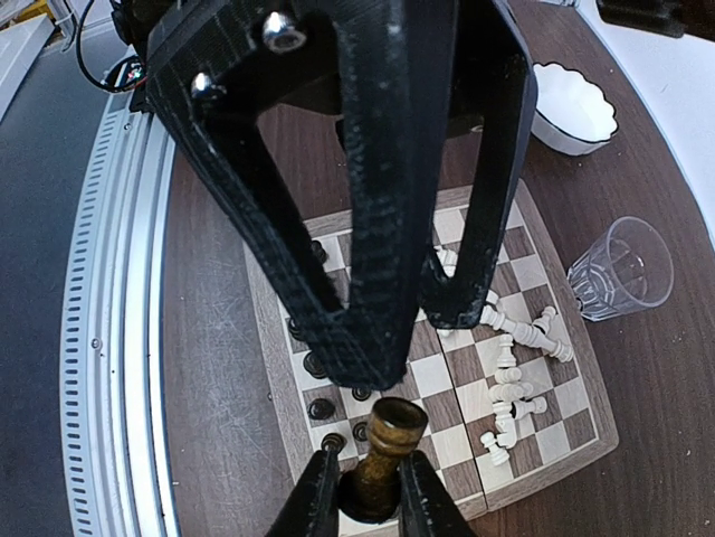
> Quick one: the spot at pixel (377, 355) or the spot at pixel (667, 121), which is farther out from the camera?
the spot at pixel (667, 121)
> What's the range from the camera to the spot at pixel (72, 418)?
279mm
> Estimate the distance from the camera to the spot at pixel (634, 228).
289mm
> Depth check: is the spot at pixel (572, 299) in front of the spot at pixel (625, 39) from the camera's point of view? Yes or no?
yes
> Compute the depth of the spot at pixel (340, 452) in camera coordinates.
271mm
